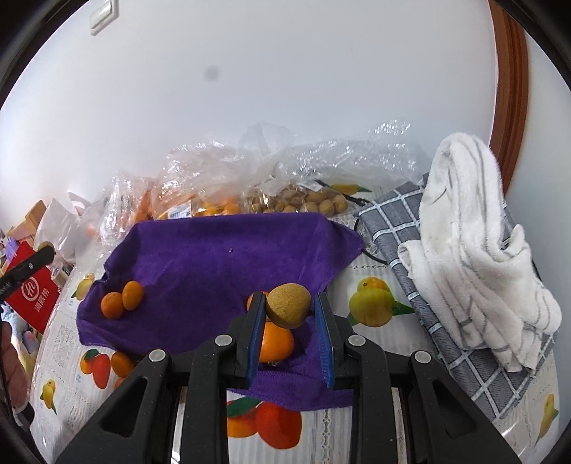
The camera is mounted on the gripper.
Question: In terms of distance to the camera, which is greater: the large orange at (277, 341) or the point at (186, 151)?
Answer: The point at (186, 151)

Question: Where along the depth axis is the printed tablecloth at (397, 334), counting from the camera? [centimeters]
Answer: 19.2 centimeters

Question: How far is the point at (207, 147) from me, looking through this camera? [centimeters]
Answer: 32.3 centimeters

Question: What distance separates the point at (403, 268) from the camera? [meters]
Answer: 0.213 meters

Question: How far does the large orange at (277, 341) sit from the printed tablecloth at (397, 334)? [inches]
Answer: 4.9 inches

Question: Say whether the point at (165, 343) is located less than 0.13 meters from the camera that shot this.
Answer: Nope

